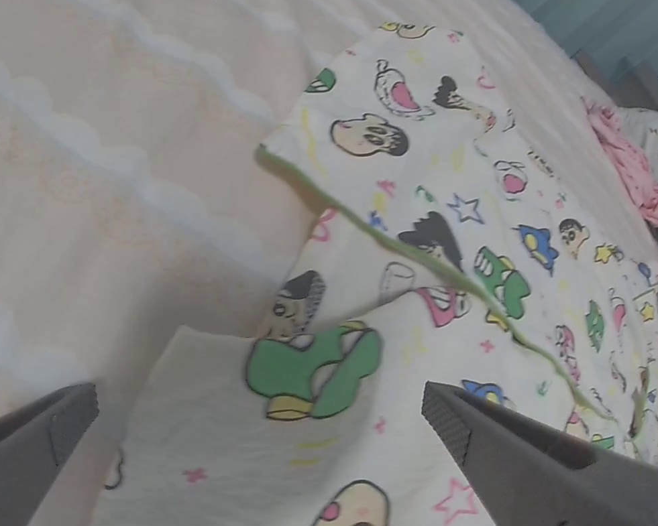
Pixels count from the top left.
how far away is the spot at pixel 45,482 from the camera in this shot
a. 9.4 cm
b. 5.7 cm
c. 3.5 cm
b.

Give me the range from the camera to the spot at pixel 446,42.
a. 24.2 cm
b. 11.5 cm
a.

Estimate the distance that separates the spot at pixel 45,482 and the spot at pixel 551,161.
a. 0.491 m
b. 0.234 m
a.

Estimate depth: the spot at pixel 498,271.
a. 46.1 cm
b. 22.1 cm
b.

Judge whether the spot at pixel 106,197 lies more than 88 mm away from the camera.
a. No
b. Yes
b.

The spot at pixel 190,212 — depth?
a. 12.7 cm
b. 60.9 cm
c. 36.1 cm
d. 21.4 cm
a.

